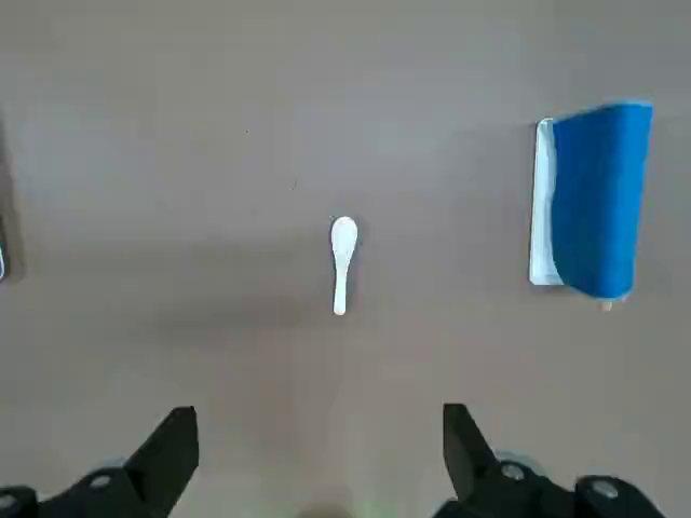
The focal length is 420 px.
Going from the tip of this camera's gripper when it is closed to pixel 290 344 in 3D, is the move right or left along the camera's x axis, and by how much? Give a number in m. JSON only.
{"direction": "left", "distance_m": 0.077}

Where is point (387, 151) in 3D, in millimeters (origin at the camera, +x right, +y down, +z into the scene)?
(57, -154, 589)

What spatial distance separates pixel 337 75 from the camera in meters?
0.568

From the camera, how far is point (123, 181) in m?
0.590

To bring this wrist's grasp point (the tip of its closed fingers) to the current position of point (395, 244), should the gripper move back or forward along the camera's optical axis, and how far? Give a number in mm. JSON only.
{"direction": "forward", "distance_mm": 459}

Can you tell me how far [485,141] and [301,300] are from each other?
35.0 cm

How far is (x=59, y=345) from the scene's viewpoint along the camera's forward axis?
0.635m

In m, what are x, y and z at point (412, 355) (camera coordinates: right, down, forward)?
(0.102, 0.147, 0.649)

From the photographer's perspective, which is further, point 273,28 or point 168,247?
point 168,247

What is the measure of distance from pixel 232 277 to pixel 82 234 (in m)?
0.225

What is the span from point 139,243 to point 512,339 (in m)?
0.579

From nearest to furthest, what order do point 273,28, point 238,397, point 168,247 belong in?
point 273,28, point 168,247, point 238,397

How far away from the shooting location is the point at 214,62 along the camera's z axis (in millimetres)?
562

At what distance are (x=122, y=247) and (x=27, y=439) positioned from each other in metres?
0.360

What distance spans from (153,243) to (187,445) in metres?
0.532

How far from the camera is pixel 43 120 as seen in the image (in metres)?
0.572

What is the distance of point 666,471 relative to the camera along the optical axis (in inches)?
27.45

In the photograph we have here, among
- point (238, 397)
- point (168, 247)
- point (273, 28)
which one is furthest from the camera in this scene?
point (238, 397)

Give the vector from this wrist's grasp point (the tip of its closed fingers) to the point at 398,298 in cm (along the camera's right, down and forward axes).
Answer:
(8.7, 0.2, 47.5)

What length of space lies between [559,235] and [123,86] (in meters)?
0.642

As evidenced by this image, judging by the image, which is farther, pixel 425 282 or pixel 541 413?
pixel 541 413

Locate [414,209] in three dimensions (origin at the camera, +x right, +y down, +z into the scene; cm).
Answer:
(9.7, -7.4, 60.6)

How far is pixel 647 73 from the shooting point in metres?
0.575

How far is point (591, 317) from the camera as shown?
0.643 m

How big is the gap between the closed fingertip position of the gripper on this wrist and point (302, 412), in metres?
0.545

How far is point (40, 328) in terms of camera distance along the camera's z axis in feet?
2.063

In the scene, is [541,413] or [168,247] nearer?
[168,247]
